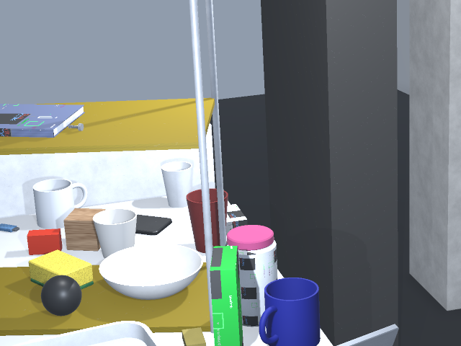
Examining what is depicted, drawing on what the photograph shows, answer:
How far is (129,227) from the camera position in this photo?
204.1cm

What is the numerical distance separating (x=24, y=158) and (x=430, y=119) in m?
1.815

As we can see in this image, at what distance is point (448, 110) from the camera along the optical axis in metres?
3.635

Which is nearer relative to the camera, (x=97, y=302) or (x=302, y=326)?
(x=302, y=326)

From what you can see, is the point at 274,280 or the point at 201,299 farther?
the point at 201,299

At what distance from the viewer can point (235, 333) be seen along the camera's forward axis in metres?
1.596

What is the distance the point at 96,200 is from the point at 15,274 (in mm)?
469

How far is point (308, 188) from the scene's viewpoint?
10.279 ft

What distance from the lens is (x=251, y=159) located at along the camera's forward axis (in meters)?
5.557

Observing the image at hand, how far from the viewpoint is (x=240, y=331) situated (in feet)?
5.390

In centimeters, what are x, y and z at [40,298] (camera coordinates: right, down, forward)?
(-32.5, 21.4, 190.1)

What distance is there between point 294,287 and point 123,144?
0.350 m

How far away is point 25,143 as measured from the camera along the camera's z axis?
5.614 ft

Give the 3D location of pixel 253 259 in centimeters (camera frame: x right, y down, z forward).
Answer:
(3.6, 13.6, 173.5)

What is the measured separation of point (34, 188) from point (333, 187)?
96.8 centimetres

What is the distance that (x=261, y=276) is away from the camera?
1.747 meters
